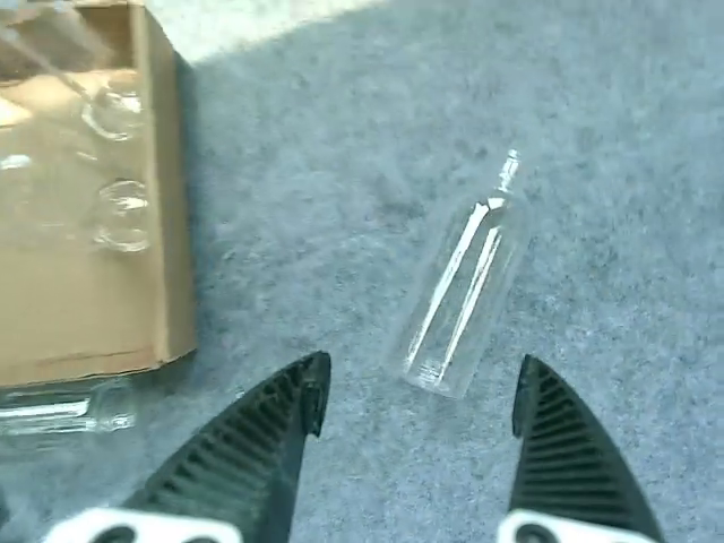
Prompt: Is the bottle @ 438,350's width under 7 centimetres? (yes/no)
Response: Yes

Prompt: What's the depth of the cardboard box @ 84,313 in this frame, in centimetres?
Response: Approximately 25.0 centimetres.

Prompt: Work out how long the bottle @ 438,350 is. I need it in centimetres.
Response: I'd say 12.4 centimetres.

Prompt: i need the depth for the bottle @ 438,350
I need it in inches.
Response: Depth: 9.8 inches.

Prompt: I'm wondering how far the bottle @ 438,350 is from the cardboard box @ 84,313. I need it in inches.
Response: I'd say 6.8 inches.

